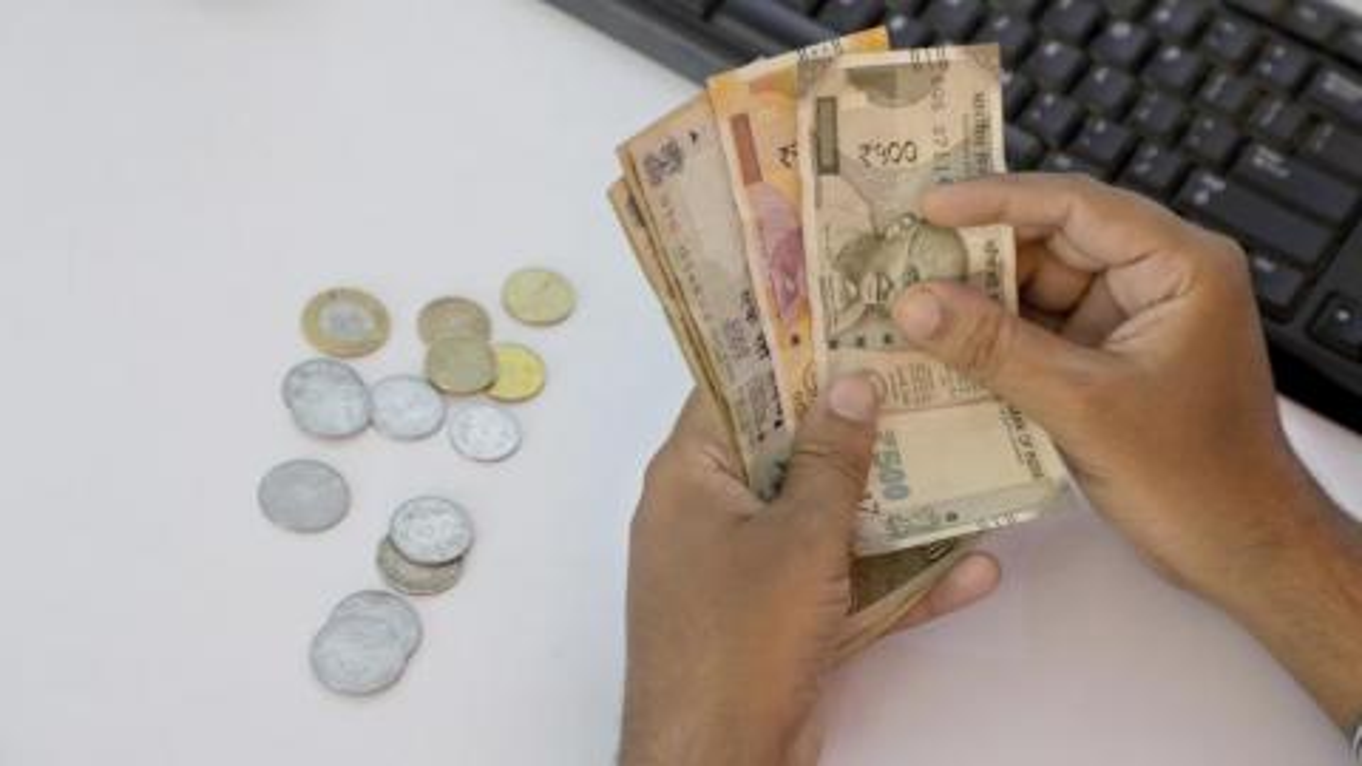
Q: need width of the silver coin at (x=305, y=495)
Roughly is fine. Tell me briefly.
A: The silver coin at (x=305, y=495) measures 3 cm across.
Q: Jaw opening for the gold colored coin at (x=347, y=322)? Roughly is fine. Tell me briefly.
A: The gold colored coin at (x=347, y=322) measures 3 cm across.
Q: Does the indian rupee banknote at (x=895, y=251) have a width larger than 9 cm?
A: no
